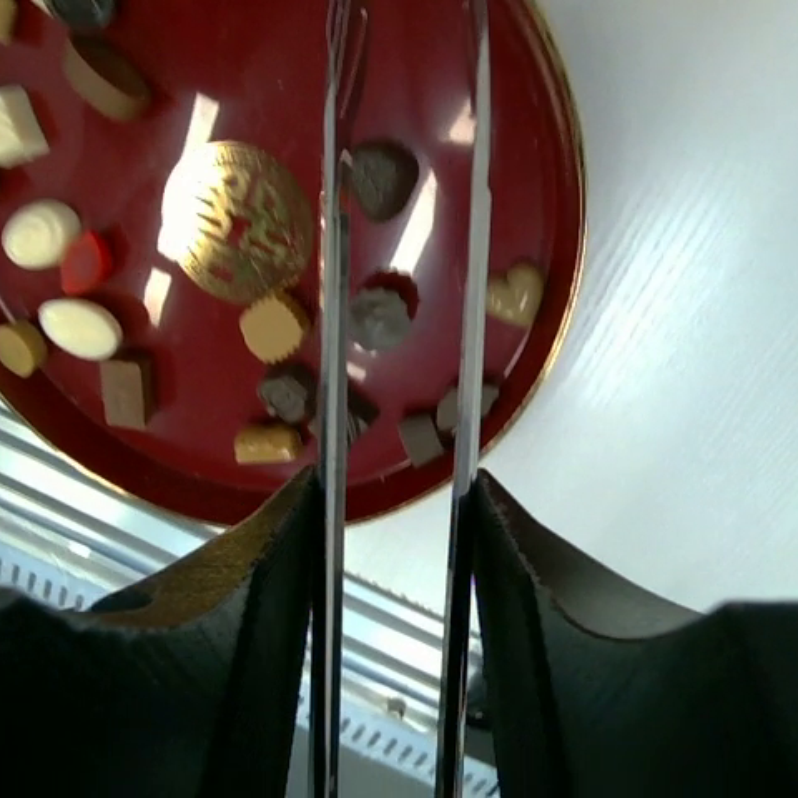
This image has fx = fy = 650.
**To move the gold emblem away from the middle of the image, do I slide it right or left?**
Left.

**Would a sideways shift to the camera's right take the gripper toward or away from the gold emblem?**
Away from.

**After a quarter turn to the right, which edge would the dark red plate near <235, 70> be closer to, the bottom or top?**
Top.

